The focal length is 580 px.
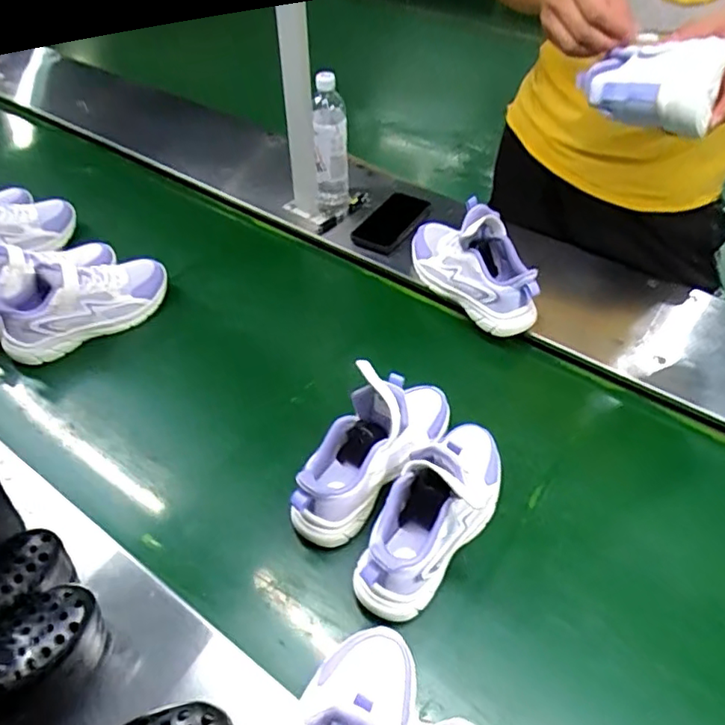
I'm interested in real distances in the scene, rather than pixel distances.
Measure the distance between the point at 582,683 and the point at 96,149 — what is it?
52.91 inches

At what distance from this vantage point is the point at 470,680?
58.4cm

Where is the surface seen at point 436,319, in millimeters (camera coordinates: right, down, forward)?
(114, -66, 902)

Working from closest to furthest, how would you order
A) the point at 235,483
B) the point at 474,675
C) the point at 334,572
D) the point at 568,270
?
1. the point at 474,675
2. the point at 334,572
3. the point at 235,483
4. the point at 568,270

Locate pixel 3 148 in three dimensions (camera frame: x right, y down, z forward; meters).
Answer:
(-0.809, -0.482, 1.317)

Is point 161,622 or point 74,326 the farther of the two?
point 74,326

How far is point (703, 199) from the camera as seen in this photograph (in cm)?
86.4

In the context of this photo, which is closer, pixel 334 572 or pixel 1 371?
pixel 334 572

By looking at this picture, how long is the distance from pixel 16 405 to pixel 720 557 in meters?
0.96

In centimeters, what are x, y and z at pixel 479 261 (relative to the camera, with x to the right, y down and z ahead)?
(16.0, -13.8, 80.0)

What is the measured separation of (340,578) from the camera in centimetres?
64.8

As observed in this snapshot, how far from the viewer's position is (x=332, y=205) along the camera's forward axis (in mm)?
1059

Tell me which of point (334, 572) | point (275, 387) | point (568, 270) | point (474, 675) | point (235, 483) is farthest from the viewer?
point (568, 270)

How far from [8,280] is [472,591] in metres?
0.77

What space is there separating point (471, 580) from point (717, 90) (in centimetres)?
53.3

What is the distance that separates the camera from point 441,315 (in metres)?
0.90

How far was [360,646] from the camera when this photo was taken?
20.79 inches

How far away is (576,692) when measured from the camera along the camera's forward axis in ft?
1.90

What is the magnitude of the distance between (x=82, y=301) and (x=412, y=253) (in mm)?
503

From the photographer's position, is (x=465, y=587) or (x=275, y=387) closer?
(x=465, y=587)

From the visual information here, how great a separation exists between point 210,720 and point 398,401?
1.123ft

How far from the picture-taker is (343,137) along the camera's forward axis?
960 mm

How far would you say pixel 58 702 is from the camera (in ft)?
1.73
